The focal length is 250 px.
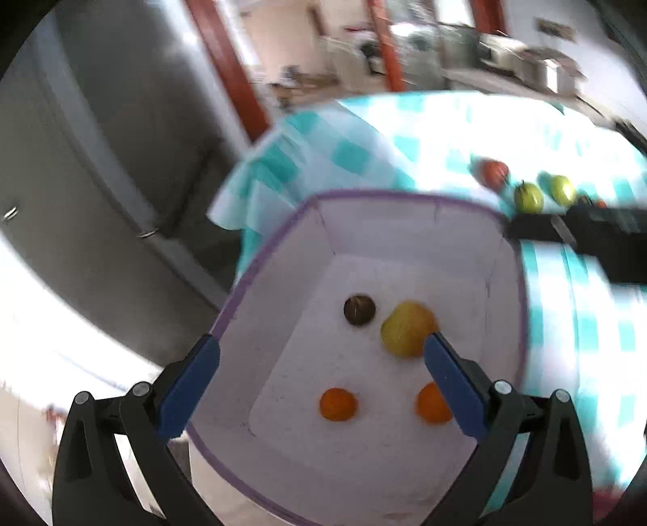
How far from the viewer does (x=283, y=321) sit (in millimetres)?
310

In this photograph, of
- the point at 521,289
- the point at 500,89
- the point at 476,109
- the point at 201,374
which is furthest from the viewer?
the point at 500,89

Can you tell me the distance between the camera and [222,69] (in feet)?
2.401

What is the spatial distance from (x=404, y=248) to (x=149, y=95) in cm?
69.1

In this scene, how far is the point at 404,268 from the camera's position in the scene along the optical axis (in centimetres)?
34.5

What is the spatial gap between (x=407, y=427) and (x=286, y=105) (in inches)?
203.15

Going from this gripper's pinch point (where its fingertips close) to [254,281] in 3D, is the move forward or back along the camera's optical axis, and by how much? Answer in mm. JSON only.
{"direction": "forward", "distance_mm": 132}

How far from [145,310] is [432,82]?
6.136 feet

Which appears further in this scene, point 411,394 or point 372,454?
point 411,394

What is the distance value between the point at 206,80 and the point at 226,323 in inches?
41.35

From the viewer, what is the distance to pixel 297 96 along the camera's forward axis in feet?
14.650

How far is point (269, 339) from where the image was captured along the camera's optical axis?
0.288 metres

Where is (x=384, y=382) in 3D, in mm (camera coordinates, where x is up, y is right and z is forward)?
(-132, 70, 258)

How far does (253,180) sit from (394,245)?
0.675ft

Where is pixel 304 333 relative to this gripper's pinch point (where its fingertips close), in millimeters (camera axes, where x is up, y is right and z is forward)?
(-55, -25, 199)

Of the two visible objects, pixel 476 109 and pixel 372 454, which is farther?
pixel 476 109

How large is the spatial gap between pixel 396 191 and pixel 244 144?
0.980m

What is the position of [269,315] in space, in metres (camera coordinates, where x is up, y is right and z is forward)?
(-0.057, -0.063, 0.285)

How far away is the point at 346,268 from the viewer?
37.7cm

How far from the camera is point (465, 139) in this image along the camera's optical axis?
395mm

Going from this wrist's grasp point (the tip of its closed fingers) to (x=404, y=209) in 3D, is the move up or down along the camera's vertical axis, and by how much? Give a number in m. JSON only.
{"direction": "up", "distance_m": 0.103}

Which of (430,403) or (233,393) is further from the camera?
(233,393)

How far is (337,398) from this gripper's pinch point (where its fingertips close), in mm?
144

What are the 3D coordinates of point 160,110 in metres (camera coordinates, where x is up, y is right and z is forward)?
(0.411, -0.427, 0.457)

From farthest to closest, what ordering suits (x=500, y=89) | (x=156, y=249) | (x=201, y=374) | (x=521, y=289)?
(x=500, y=89)
(x=156, y=249)
(x=521, y=289)
(x=201, y=374)

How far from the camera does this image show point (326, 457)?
21.8cm

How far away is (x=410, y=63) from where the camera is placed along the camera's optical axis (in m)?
1.337
